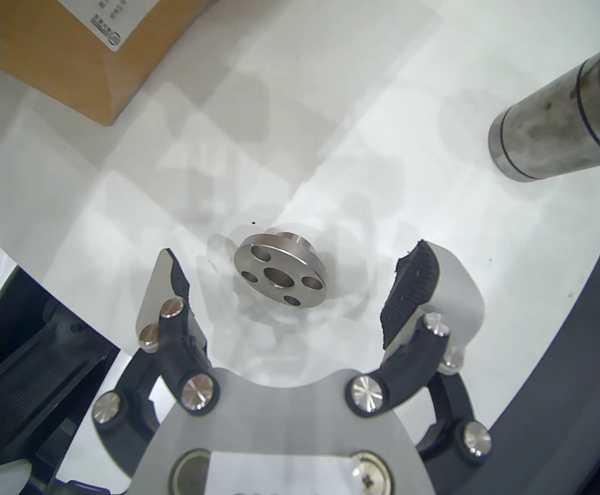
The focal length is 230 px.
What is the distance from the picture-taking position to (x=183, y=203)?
157mm

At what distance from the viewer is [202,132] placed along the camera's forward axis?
0.509ft

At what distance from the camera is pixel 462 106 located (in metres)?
0.15

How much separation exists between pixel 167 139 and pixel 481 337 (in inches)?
10.45

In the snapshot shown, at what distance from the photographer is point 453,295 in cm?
7.5

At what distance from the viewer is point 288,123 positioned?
0.501 ft

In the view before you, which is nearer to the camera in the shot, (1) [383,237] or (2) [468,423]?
(2) [468,423]

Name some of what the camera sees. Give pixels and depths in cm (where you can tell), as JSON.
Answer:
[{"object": "flange", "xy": [281, 276], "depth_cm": 13.1}, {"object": "dull metal cylinder", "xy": [543, 136]}]

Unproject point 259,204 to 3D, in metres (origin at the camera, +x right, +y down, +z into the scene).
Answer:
(-0.024, -0.025, 0.155)

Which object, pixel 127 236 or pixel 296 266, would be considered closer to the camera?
pixel 296 266

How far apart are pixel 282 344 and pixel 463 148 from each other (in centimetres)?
18.8

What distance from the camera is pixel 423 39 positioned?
148 mm

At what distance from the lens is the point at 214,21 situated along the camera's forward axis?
15.2cm

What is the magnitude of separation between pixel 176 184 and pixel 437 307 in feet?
0.55

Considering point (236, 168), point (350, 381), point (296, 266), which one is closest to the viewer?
point (350, 381)

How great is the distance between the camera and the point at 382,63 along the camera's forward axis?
0.15 metres

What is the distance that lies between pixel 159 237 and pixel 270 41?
163mm

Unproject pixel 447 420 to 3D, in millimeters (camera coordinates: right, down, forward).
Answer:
(49, 57, 65)
